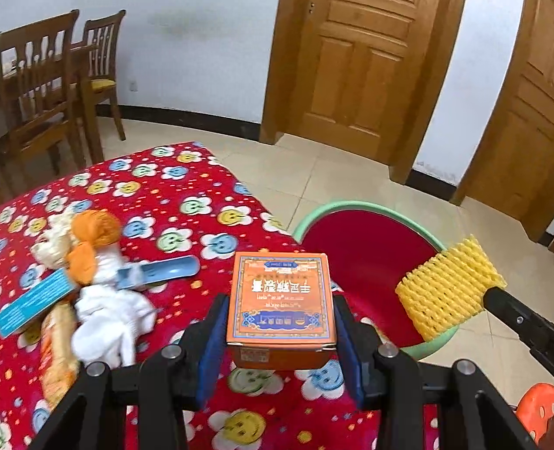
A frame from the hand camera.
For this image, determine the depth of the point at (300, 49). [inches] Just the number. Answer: 56.8
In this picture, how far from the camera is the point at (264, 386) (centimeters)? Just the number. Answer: 16.5
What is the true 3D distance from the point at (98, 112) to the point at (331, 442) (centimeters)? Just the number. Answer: 265.6
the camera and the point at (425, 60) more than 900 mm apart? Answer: yes
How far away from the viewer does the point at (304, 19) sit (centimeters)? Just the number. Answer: 130.1
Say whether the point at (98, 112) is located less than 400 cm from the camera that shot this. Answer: yes
